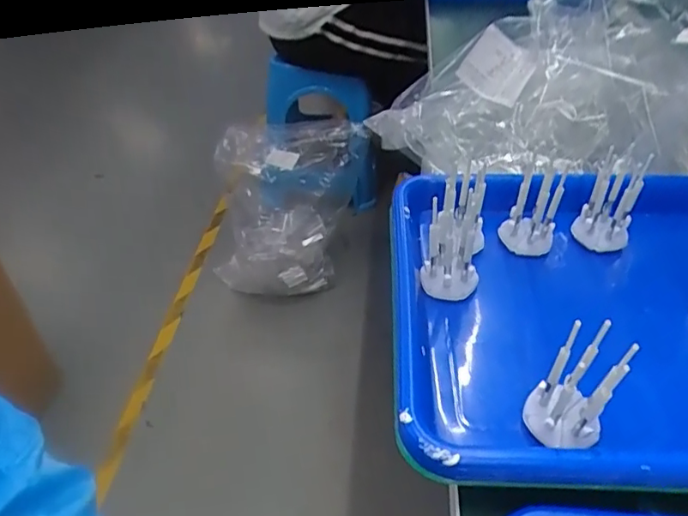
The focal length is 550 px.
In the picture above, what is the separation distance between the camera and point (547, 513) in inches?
10.41

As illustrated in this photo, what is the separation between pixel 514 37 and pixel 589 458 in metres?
0.345

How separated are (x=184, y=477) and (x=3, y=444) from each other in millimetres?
1094

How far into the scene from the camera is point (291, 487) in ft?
4.127

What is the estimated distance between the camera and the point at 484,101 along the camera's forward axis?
1.545 ft

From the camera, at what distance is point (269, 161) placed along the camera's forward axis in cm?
129.6

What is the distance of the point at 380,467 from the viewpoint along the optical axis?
1.250 m

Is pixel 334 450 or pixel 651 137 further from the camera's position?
pixel 334 450

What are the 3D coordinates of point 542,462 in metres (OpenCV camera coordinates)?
(0.099, 0.102, 0.273)

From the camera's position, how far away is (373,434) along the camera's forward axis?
49.07 inches

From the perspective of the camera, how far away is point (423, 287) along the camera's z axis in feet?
1.243

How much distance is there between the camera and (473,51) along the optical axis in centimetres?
46.3

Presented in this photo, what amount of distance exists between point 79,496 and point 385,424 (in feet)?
3.339

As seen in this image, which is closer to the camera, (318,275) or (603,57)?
(603,57)

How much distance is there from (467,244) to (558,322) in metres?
0.107

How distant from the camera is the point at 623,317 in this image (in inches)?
16.00

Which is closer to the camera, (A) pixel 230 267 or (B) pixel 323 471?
(B) pixel 323 471

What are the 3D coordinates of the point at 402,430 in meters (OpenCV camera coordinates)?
(0.031, 0.091, 0.288)

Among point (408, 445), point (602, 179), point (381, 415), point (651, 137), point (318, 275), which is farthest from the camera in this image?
point (318, 275)

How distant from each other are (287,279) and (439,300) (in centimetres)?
102.6

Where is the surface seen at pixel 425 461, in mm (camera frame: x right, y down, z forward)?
(42, 103, 279)

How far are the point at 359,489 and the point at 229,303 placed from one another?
560 mm

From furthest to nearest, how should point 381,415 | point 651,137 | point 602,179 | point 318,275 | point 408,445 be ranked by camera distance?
point 318,275 > point 381,415 > point 651,137 > point 602,179 > point 408,445
